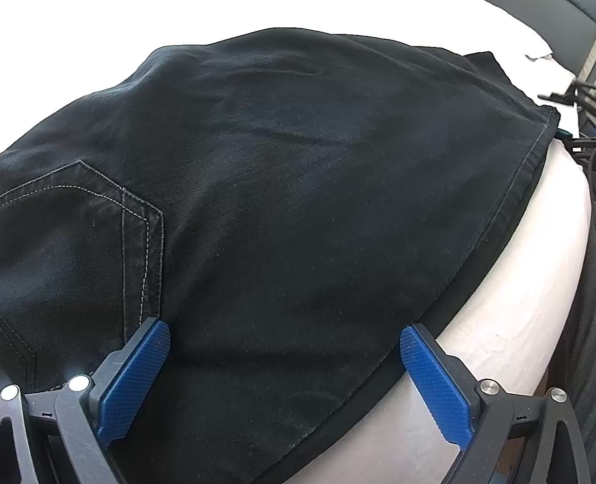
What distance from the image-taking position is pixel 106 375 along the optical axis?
6.4 centimetres

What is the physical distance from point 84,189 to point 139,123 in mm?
48

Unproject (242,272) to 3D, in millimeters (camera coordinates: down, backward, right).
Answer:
(13, -117, -23)

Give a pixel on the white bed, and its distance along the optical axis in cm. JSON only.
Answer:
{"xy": [501, 308], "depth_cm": 12.0}

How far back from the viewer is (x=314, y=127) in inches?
5.88

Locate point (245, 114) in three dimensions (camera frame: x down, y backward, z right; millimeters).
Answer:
(-72, -149, -29)

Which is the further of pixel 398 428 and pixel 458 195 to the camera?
pixel 458 195

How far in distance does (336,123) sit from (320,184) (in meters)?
0.045

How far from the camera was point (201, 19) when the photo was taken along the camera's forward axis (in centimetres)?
24.0

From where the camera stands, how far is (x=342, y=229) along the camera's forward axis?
0.421 feet

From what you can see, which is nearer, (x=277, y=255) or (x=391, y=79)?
(x=277, y=255)

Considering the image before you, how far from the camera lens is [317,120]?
152 mm

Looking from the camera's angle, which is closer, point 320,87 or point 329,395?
point 329,395

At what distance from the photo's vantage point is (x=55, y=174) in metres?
0.118

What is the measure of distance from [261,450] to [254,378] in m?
0.032

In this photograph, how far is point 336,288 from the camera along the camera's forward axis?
117 millimetres

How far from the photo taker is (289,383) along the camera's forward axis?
10.5cm

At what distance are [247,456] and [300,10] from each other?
0.428 meters
